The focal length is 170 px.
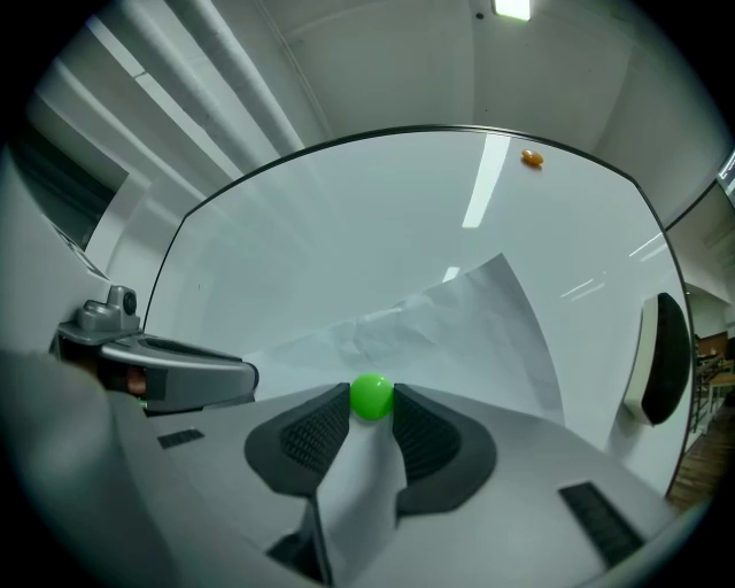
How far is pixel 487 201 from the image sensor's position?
13.2cm

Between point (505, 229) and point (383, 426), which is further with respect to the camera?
point (505, 229)

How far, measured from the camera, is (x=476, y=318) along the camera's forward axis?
0.11m

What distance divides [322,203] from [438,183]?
12.8 cm

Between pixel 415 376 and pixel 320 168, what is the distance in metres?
0.28

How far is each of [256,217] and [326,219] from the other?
13.2 cm

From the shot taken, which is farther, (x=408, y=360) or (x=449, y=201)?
(x=449, y=201)

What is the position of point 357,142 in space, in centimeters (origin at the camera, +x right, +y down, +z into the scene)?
(-1.9, -23.8, 21.6)

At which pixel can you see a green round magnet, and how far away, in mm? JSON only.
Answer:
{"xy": [369, 395], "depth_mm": 103}

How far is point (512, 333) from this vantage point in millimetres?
96

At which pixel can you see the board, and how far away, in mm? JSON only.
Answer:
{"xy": [356, 230], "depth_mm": 155}

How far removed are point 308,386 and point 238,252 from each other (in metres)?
0.20

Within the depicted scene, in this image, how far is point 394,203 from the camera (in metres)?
0.15

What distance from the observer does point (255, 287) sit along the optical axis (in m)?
0.17

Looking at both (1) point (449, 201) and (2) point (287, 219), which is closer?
(1) point (449, 201)

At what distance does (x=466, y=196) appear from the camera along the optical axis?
13.8 centimetres

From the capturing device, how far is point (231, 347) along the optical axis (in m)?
0.15

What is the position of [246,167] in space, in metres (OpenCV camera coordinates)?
(-0.495, -0.517, 0.509)

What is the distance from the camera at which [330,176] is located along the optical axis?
199 mm
